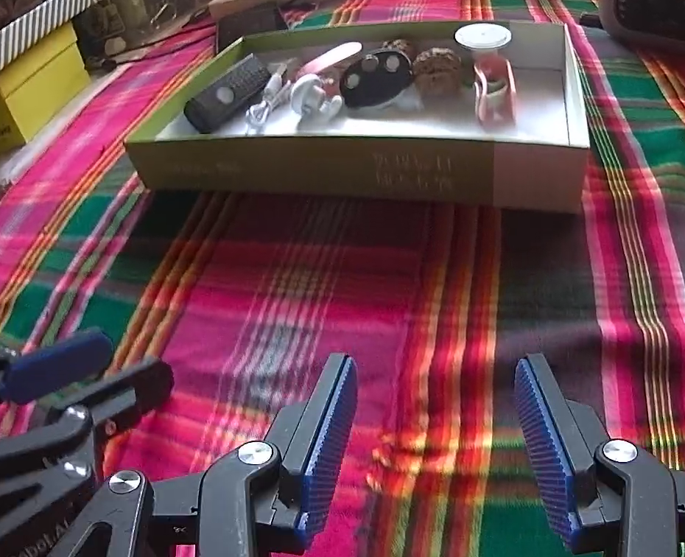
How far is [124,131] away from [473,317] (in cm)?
32.5

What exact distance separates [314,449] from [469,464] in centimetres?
6.0

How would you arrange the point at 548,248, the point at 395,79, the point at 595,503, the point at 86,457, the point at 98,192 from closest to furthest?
the point at 595,503, the point at 86,457, the point at 548,248, the point at 395,79, the point at 98,192

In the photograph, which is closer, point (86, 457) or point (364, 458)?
point (86, 457)

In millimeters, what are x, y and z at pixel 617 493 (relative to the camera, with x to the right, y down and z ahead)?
(47, 40, 64)

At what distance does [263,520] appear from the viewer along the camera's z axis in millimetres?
71

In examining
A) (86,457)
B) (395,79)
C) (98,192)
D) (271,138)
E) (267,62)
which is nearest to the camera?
(86,457)

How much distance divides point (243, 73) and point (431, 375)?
0.243 m

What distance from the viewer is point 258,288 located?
18.8 centimetres

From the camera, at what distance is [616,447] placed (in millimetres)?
71

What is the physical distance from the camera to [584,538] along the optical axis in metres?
0.060

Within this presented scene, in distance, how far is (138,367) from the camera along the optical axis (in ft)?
0.486

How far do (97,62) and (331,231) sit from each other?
0.543m

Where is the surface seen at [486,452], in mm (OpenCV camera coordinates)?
(41, 52, 123)

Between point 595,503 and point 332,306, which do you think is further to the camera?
point 332,306

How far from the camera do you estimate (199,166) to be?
8.82 inches

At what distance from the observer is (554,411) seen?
85mm

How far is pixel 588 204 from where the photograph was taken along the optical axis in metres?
0.174

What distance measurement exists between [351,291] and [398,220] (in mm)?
41

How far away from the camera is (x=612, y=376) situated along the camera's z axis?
125 mm

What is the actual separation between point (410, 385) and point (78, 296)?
0.182 meters

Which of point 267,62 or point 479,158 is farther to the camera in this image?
point 267,62

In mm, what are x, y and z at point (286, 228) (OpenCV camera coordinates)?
(-26, -23, 208)
